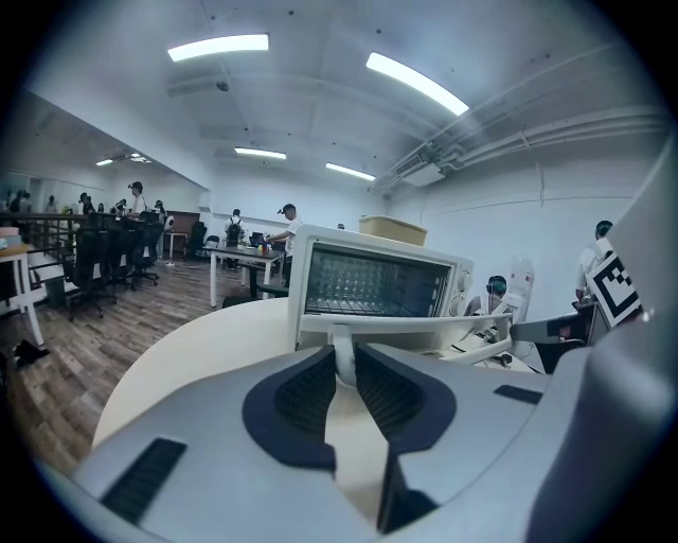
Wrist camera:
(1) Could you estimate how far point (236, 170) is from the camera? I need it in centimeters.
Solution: around 356.4 centimeters
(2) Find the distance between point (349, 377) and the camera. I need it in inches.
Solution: around 4.0 inches
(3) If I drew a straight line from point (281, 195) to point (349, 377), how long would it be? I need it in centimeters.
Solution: around 474.0 centimeters
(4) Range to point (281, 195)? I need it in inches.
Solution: around 158.8 inches
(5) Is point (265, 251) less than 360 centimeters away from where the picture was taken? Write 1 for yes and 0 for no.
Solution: 1
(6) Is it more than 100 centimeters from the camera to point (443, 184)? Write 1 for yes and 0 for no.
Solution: 1
